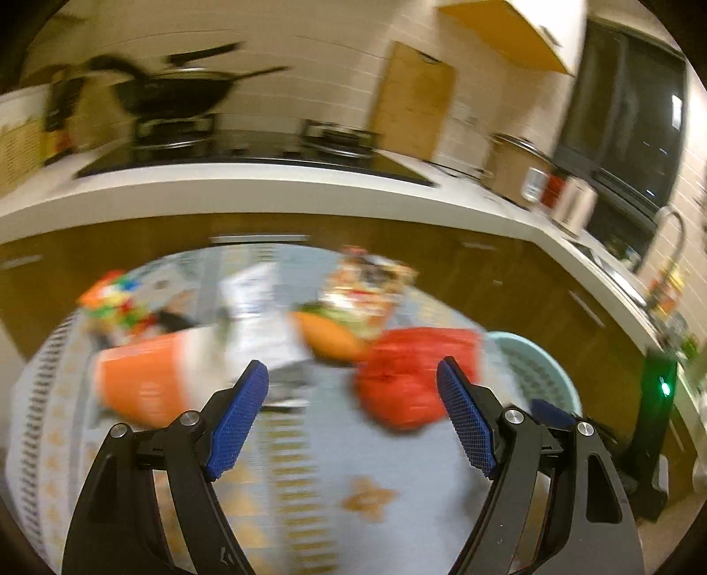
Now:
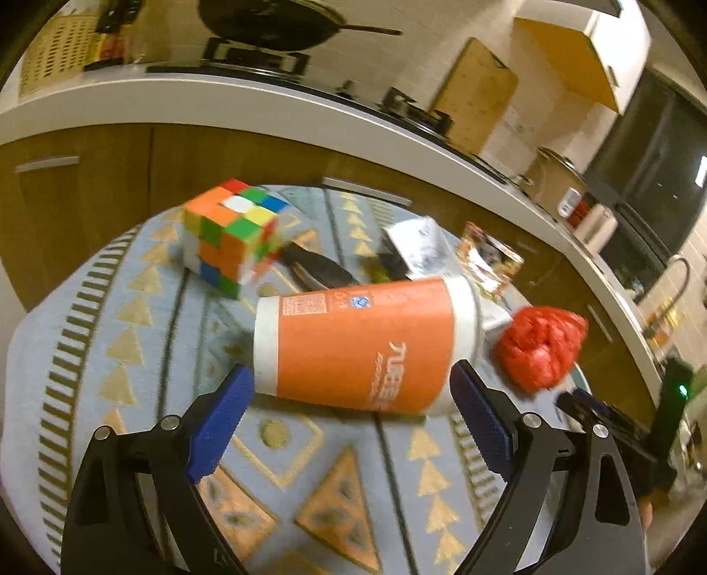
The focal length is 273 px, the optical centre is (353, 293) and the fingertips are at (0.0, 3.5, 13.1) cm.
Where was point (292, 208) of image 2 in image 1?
[174, 275]
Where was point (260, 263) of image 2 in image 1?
[134, 328]
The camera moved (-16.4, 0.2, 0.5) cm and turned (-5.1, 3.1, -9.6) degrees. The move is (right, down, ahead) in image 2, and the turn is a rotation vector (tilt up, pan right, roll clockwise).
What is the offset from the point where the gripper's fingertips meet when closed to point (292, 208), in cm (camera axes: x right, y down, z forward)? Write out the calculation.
Same point in image 1: (174, 275)
Lens distortion: too large to triangulate
Depth: about 27.6 cm
Right of the camera: about -6.5 cm
Down from the camera: about -9.1 cm
From the fingertips = (right, down, depth) - fingertips = (-6.5, -9.1, 27.6) - (0.0, 3.5, 13.1) = (-6.5, -12.6, 14.5) cm
Would the fingertips close on that exact spot? no
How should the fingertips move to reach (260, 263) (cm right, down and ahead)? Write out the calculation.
Same point in image 1: (134, 328)
Lens distortion: too large to triangulate
Depth: about 18.4 cm
Right of the camera: about -6.5 cm
Down from the camera: about -2.1 cm
From the fingertips = (right, down, depth) - fingertips = (-6.5, -2.1, 18.4) - (0.0, 3.5, 13.1) = (-6.5, -5.6, 5.3) cm
Would the fingertips close on that exact spot? no
